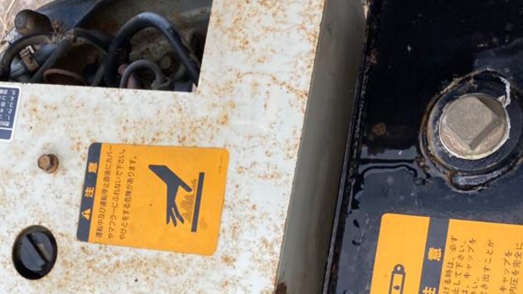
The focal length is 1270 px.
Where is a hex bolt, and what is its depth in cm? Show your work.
Location: (474, 126)
Edges: (439, 138), (508, 115)
Span in pixels = sqrt((508 - 439)^2 + (138 - 115)^2) = 73 px
Actual span: about 5.3 cm
Depth = focal length * actual span / span in pixels = 1270 * 5.3 / 73 = 92.2 cm
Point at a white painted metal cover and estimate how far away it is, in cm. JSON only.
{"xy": [124, 286], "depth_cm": 98.2}
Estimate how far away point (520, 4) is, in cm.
92.7
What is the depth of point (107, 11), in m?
1.25
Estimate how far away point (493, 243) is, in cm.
90.8
